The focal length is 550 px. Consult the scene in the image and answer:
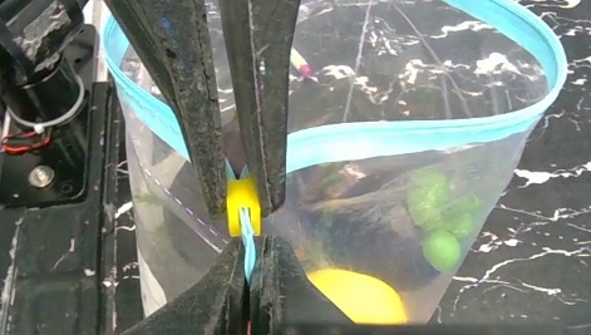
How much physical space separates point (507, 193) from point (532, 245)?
46mm

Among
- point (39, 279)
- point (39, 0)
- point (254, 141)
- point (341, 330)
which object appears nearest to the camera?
point (341, 330)

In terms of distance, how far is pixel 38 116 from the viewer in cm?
43.7

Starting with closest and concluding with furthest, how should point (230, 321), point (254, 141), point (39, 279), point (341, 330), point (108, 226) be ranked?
point (341, 330)
point (230, 321)
point (254, 141)
point (39, 279)
point (108, 226)

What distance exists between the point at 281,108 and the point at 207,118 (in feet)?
0.053

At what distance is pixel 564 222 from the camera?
0.433m

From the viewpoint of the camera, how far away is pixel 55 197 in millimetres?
430

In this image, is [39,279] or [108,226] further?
[108,226]

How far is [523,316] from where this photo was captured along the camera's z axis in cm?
39.1

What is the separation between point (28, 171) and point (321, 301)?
414mm

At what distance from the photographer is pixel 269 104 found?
11.8 centimetres

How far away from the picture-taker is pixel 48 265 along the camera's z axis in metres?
0.405

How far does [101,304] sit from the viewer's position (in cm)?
39.1

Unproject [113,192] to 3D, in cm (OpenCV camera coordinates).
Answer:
(-14.9, 2.1, 44.1)

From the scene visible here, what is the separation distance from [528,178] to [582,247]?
68 mm

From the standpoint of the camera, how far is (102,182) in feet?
1.458

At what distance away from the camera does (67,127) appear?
0.459 m

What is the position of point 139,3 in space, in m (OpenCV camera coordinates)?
(-0.030, -0.031, 0.103)

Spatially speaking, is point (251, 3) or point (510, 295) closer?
point (251, 3)

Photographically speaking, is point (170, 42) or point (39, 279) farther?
point (39, 279)

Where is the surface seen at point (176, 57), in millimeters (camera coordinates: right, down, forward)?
(-24, -22, 110)

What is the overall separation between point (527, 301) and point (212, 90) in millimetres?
358

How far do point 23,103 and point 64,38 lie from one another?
0.068 m
